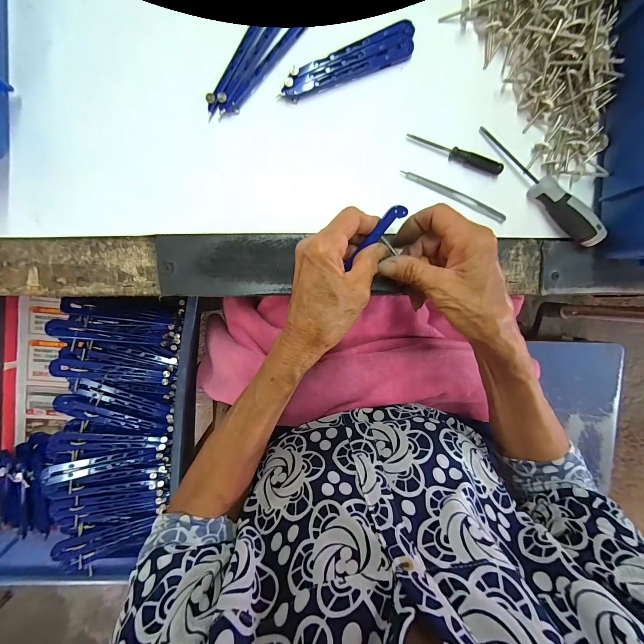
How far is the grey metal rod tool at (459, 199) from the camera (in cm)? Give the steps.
Opposite edges: (403, 171), (505, 220)
Physical span across the view ≈ 10.6 cm
Span in pixels = √((505 − 403)² + (220 − 171)²) = 113 px
Focal length ≈ 290 px
Depth = focal length × physical span / span in pixels = 290 × 10.6 / 113 = 27.2 cm
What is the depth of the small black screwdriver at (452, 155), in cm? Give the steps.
Opposite edges: (406, 136), (502, 172)
Physical span across the view ≈ 9.4 cm
Span in pixels = √((502 − 406)² + (172 − 136)²) = 103 px
Depth = focal length × physical span / span in pixels = 290 × 9.4 / 103 = 26.5 cm
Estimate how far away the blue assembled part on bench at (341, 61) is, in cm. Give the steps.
Opposite edges: (280, 97), (414, 35)
Physical span across the view ≈ 12.8 cm
Span in pixels = √((414 − 280)² + (97 − 35)²) = 148 px
Depth = focal length × physical span / span in pixels = 290 × 12.8 / 148 = 25.1 cm
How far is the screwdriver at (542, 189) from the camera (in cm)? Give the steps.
Opposite edges: (479, 130), (605, 239)
Physical span across the view ≈ 15.3 cm
Span in pixels = √((605 − 479)² + (239 − 130)²) = 167 px
Depth = focal length × physical span / span in pixels = 290 × 15.3 / 167 = 26.6 cm
